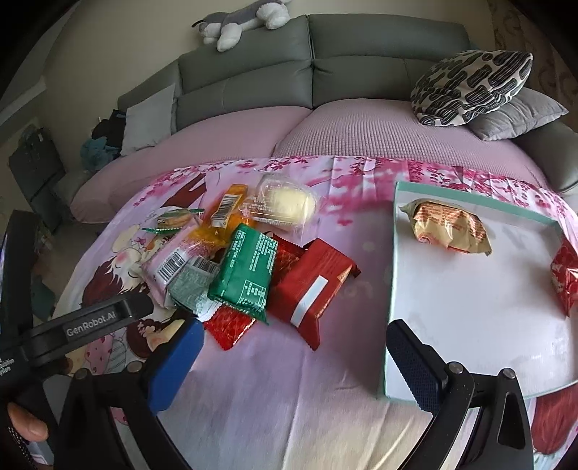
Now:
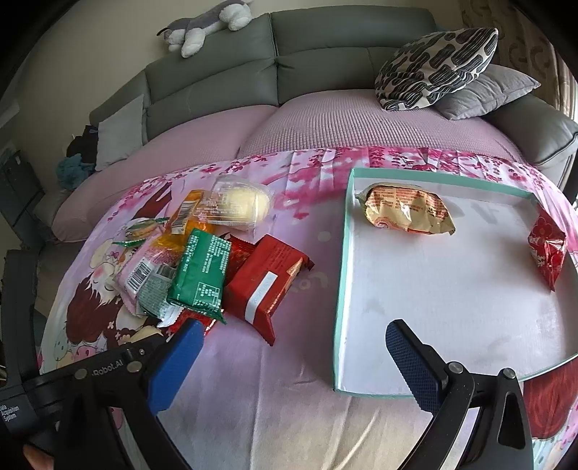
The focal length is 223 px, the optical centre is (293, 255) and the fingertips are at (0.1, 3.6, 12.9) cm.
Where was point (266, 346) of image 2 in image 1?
[309, 350]
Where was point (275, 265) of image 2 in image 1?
[326, 270]
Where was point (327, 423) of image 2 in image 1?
[364, 429]
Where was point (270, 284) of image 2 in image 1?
[321, 289]
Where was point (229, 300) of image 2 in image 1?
[276, 301]
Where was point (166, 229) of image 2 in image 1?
[204, 221]
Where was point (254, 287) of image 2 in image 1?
[304, 291]
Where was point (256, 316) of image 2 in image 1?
[304, 319]
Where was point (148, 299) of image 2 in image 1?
[182, 292]
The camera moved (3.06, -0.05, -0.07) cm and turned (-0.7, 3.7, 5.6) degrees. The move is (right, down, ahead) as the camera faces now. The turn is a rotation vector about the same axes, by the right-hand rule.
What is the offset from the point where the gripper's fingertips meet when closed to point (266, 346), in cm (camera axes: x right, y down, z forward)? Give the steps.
In image 1: (309, 350)
Lens distortion: too large to triangulate
Estimated depth ~ 16.6 cm
Right of the camera ~ -2.1 cm
Down from the camera ~ 7.2 cm
Offset = (right, down, depth) - fingertips = (-2.1, 7.2, 16.6) - (0.1, 3.6, 12.9) = (-2.2, 3.6, 3.7) cm
Between the fingers? no
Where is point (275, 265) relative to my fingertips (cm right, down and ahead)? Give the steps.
In image 1: (326, 270)
Lens distortion: small
Corrected for the turn = (326, 270) rotated by (0.7, -3.7, -5.6) degrees = (313, 265)
Shift in x = 313 - 275 = 38 px
Pixels from centre = 313 - 293 = 20 px
Depth = (focal length * move right - pixels from centre * move ahead) / shift = (223 * 3.06 - 20 * (-0.07)) / 38 = (682.38 - (-1.4)) / 38 = 683.78 / 38 = 18.0 cm
Right of the camera = (x - centre x) * depth / focal length = (275 - 293) * 18.0 / 223 = -1.5 cm
Down from the camera = (y - centre y) * depth / focal length = (265 - 255) * 18.0 / 223 = 0.8 cm
Offset = (right, down, depth) - fingertips = (-1.5, 0.8, 18.0) - (0.1, 3.6, 12.9) = (-1.6, -2.8, 5.1) cm
Between the fingers? no
